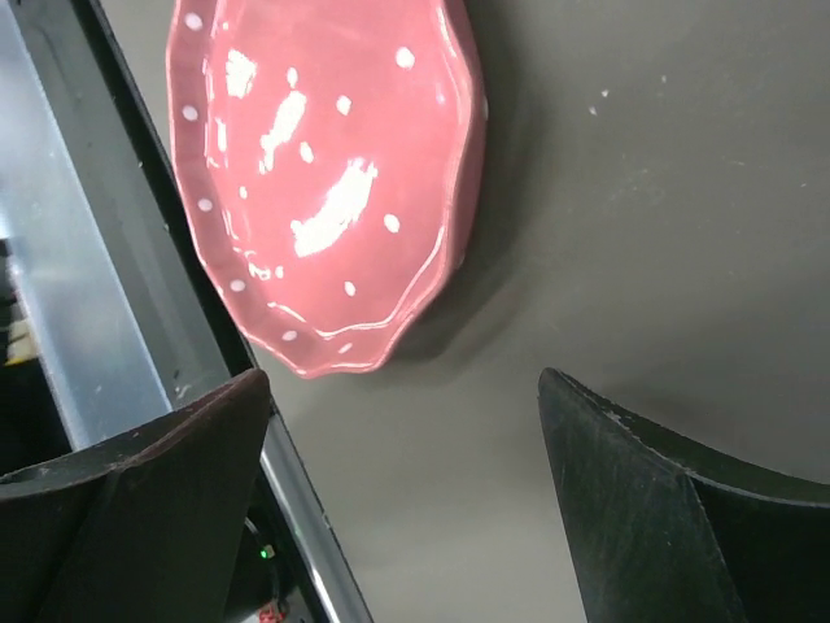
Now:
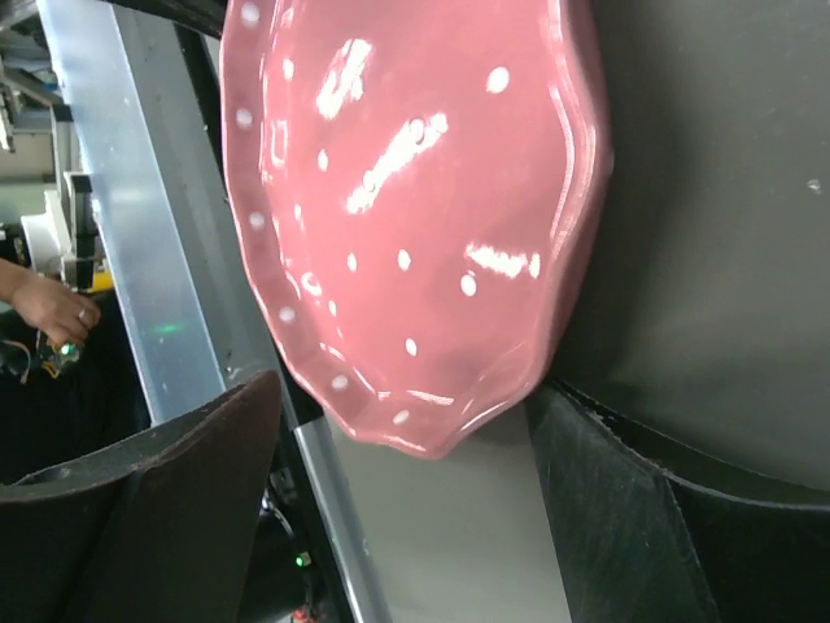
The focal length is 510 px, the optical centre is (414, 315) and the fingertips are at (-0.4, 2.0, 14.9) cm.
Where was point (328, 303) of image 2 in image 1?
[276, 268]
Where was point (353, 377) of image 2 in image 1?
[301, 328]
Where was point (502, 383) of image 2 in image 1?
[423, 286]
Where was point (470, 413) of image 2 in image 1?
[400, 320]
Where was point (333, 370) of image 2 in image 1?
[283, 327]
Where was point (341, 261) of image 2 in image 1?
[286, 228]
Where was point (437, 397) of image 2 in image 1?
[375, 324]
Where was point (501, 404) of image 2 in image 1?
[423, 301]
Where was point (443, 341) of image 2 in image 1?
[376, 276]
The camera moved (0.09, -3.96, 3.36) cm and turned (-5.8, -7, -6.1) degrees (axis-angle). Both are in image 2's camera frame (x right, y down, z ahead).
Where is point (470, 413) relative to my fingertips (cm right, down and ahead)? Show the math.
In image 1: (400, 320)
Lens distortion: small
With the camera's turn undone = (400, 320) rotated by (5.8, 7, 6.1) degrees = (465, 270)
Parallax in y = 270 − 413 = -143 px
Pixels from centre = 270 − 315 = -45 px
Depth = (focal length × move down − pixels from centre × move ahead) / parallax = (510 × (-3.96) − (-45) × 3.36) / (-143) = (-2019.6 − (-151.2)) / (-143) = -1868.4 / (-143) = 13.1 cm
Right of the camera = (x − centre x) × depth / focal length = (470 − 414) × 13.1 / 510 = 1.4 cm
Down from the camera = (y − centre y) × depth / focal length = (413 − 315) × 13.1 / 510 = 2.5 cm
Offset = (right, down, depth) − fingertips = (1.4, 2.5, 13.1) − (-0.4, 2.0, 14.9) = (1.8, 0.5, -1.8) cm
If I closed now, would that point be between the fingertips? maybe
